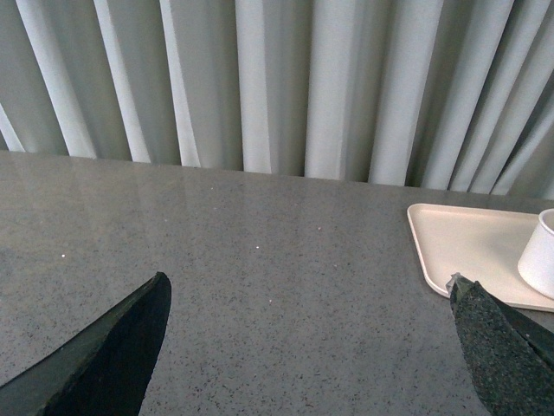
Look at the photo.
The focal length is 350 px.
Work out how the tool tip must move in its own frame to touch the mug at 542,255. Right by 30.8 centimeters, down by 17.7 centimeters, forward by 24.9 centimeters.
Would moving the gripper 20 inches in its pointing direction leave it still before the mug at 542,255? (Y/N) N.
